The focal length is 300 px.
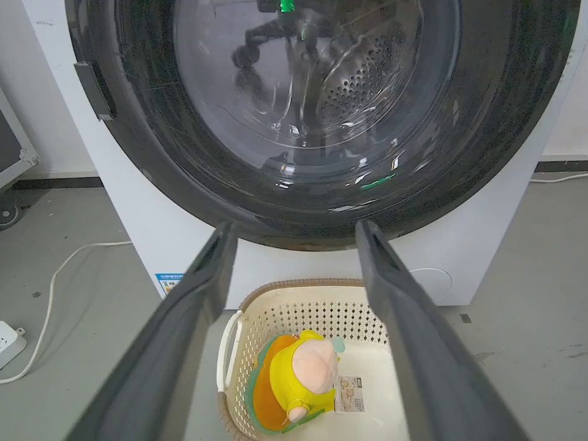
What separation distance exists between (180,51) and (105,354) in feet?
1.91

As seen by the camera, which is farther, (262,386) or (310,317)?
(310,317)

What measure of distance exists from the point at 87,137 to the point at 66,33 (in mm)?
125

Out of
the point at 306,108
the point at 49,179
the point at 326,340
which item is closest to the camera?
the point at 306,108

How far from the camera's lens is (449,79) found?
335 mm

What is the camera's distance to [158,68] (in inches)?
13.15

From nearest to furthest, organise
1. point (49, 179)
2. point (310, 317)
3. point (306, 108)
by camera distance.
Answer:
1. point (306, 108)
2. point (310, 317)
3. point (49, 179)

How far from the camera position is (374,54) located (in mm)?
346

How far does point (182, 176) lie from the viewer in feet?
1.24

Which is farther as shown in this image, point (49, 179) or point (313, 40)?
point (49, 179)

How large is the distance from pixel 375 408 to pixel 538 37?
53.3cm

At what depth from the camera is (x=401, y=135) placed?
1.261 ft

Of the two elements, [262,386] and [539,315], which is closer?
[262,386]

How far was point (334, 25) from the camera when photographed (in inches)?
12.86

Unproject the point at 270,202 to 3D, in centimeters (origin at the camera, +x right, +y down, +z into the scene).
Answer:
(-3.3, -2.4, 39.8)

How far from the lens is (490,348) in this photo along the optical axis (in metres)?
0.54

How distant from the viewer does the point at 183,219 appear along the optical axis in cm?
46.7

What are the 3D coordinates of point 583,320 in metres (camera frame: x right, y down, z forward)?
(0.583, 0.203, 0.564)

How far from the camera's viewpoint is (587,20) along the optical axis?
0.904 ft

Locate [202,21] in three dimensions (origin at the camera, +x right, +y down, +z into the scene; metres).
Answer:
(-0.101, -0.218, 0.318)

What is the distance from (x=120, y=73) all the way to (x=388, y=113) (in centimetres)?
31.7

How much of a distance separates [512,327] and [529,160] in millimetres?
371

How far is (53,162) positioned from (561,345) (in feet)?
5.06
